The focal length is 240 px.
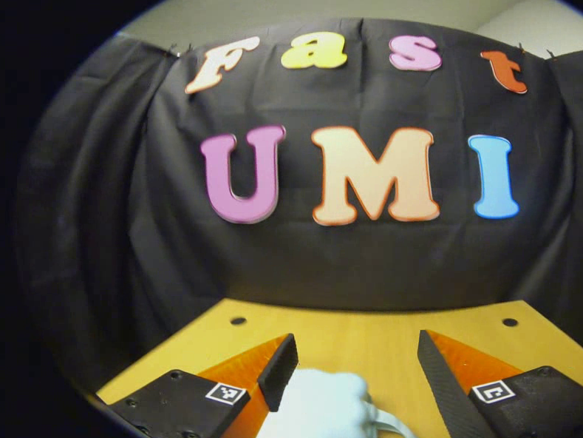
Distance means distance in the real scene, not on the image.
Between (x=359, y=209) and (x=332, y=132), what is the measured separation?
9.73 inches

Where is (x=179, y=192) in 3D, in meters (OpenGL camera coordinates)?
(-0.409, 0.108, -0.777)

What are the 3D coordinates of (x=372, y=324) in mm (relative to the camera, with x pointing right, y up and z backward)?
(210, -338, -574)

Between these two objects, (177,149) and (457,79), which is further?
(177,149)

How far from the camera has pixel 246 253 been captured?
73.3 centimetres

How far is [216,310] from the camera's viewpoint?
2.415 ft

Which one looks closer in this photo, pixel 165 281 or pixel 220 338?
pixel 220 338

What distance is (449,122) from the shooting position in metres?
0.51

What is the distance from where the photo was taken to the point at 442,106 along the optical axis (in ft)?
1.69

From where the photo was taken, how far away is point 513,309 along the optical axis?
1.460 ft

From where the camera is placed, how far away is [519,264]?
1.539 ft

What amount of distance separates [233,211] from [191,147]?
308 mm

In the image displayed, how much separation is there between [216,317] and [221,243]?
270 millimetres

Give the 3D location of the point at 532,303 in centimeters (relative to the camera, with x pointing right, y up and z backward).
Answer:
(80.4, -33.4, -44.0)

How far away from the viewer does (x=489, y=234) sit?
49.6cm

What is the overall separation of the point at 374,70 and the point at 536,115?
0.60 m

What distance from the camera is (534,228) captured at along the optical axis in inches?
17.36

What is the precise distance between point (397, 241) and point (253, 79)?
739mm

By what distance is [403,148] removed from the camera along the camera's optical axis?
21.76 inches

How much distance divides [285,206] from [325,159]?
179 millimetres
